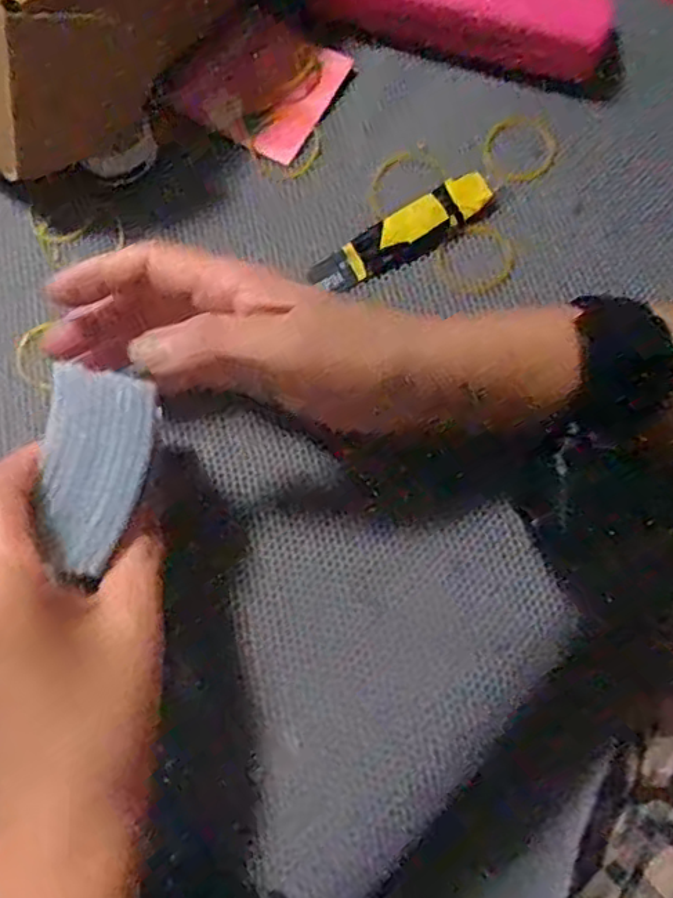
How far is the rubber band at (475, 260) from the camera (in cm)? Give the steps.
Opposite edges: (447, 287), (508, 237)
True span across the view: about 3.7 cm
Apparent span = sqrt((508 - 447)^2 + (287 - 237)^2) = 79 px
Focal length: about 800 px
Depth = focal length * true span / apparent span = 800 * 3.7 / 79 = 37.5 cm
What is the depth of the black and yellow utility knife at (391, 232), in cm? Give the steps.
Opposite edges: (314, 284), (487, 181)
True span across the view: about 9.5 cm
Apparent span = sqrt((487 - 314)^2 + (284 - 181)^2) = 201 px
Depth = focal length * true span / apparent span = 800 * 9.5 / 201 = 37.8 cm
